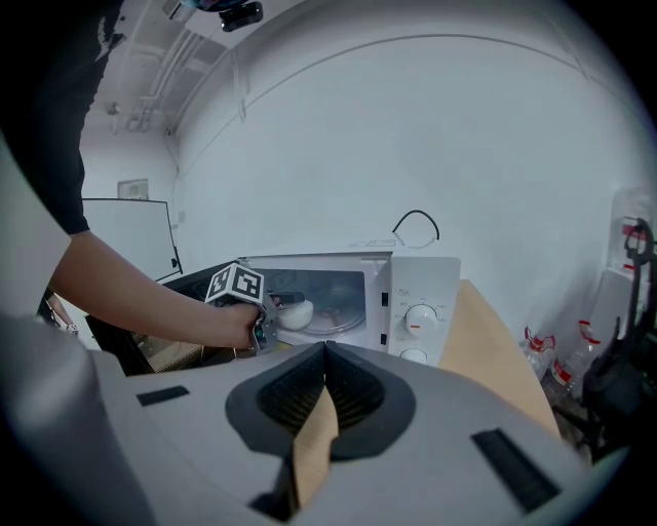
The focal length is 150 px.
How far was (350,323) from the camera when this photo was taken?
0.357 m

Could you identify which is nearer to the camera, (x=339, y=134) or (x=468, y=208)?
(x=468, y=208)

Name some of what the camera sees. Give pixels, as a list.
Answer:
- glass turntable (334, 321)

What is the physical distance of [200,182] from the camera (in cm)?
123.1

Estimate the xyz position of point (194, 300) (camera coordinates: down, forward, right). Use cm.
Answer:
(5.6, 18.5, -20.0)

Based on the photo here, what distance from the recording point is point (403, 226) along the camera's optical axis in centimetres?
65.4

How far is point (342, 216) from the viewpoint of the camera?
0.761 m

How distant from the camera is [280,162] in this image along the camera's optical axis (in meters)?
0.812

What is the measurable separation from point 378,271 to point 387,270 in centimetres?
1.3

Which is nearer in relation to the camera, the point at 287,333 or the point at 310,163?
the point at 287,333

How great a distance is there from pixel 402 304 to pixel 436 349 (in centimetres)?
8.7

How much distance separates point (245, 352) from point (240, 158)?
1.264 meters

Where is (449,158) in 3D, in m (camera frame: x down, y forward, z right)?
(-0.444, 0.486, 0.512)

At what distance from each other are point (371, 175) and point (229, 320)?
0.748 meters

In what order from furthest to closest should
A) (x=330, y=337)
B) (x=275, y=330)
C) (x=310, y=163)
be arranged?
(x=310, y=163), (x=330, y=337), (x=275, y=330)

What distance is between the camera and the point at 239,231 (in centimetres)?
112.3

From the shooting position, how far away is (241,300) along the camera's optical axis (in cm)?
23.3

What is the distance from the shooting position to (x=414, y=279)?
0.524ft
